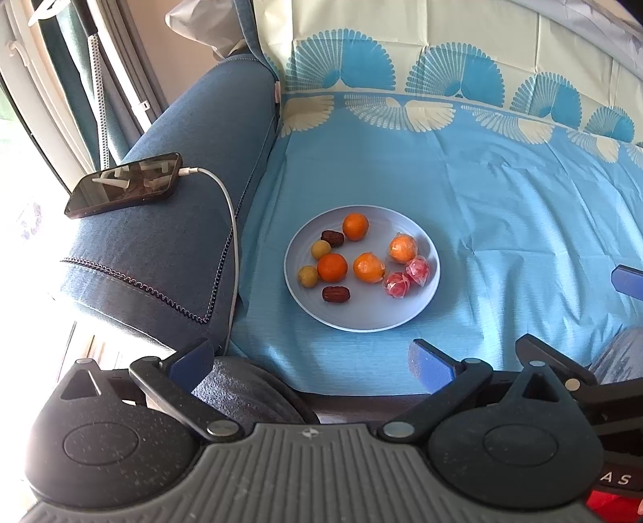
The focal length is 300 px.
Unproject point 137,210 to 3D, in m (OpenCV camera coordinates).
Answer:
(-0.196, -0.065, 0.288)

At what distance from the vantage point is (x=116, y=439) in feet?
0.156

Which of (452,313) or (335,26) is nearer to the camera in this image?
(452,313)

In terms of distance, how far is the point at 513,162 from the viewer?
496mm

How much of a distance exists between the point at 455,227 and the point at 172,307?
1.325ft

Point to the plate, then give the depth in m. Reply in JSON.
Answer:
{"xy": [418, 310], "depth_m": 0.331}

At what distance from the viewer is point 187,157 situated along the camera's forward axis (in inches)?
13.72

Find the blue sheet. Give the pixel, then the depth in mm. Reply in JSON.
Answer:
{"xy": [502, 209], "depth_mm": 434}

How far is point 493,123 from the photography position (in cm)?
57.6

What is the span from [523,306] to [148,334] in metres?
0.448

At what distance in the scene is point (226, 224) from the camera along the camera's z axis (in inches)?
14.82

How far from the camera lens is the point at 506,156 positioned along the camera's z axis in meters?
0.507

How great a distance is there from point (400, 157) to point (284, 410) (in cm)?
47.8

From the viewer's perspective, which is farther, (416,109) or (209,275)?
(416,109)

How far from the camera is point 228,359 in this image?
0.322 metres

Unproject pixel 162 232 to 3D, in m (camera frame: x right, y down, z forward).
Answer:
(-0.160, -0.038, 0.288)

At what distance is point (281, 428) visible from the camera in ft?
0.199

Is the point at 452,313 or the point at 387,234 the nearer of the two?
the point at 452,313

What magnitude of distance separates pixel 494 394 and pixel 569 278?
1.387 feet
